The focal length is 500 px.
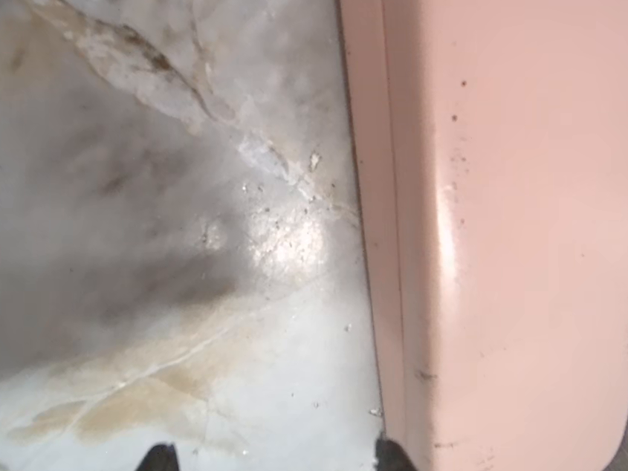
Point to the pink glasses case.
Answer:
[522,184]

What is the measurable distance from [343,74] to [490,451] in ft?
0.307

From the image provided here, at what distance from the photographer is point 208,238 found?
0.369 ft

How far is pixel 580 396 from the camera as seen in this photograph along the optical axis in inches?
5.62

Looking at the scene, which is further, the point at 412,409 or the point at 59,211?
the point at 412,409

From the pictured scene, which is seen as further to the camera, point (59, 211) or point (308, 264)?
point (308, 264)

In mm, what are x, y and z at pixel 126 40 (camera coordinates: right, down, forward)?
(-36, -35, 89)

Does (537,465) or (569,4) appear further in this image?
(537,465)

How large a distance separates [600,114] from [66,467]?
14.0 centimetres

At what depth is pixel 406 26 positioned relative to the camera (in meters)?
0.082

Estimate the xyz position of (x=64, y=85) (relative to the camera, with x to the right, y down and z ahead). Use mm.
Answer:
(-47, -26, 88)

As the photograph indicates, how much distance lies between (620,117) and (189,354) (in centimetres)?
10.8

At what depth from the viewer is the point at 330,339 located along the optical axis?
0.139 metres

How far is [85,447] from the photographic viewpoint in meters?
0.120

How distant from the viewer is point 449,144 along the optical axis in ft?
0.299

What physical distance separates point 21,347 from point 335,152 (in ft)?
0.259

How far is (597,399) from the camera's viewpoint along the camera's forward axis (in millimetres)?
147

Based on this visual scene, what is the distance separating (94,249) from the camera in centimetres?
10.2
